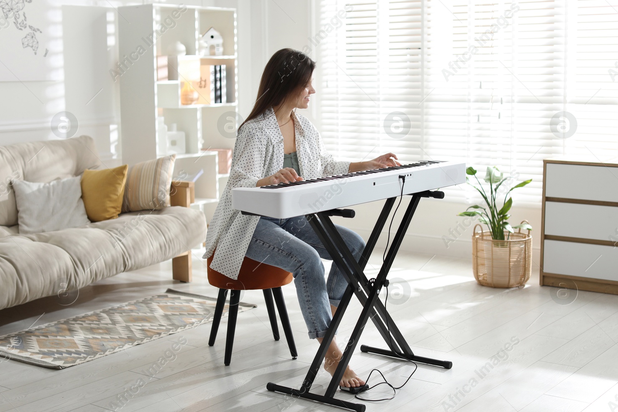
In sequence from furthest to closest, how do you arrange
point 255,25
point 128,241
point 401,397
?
point 255,25, point 128,241, point 401,397

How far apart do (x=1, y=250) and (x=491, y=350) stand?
220 centimetres

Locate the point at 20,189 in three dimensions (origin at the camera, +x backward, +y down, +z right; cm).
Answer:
(-376, -9, -155)

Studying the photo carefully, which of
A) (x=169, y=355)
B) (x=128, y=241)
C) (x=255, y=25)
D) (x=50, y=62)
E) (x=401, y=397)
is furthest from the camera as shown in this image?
(x=255, y=25)

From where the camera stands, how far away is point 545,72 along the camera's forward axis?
432cm

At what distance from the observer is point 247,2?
5.52 m

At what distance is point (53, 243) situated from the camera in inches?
133

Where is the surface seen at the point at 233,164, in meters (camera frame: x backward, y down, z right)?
(-2.60, -0.16, -0.28)

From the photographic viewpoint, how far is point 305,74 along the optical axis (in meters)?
2.68

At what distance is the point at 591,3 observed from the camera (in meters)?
4.12

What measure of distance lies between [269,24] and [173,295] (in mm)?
2579

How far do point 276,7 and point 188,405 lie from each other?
3.76m

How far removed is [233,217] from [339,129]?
2.79m

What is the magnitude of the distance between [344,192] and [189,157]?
9.81 ft

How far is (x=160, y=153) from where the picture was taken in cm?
472

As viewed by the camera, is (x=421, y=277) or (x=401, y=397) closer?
(x=401, y=397)

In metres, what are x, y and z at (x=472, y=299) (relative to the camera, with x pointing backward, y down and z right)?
(-3.73, 0.50, 0.87)

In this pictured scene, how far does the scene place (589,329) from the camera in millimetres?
3185

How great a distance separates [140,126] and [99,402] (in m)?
2.55

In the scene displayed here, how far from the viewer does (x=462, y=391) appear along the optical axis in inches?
97.9

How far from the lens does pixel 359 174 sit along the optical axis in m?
2.42

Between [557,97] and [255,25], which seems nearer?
[557,97]

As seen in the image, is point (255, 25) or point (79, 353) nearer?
point (79, 353)
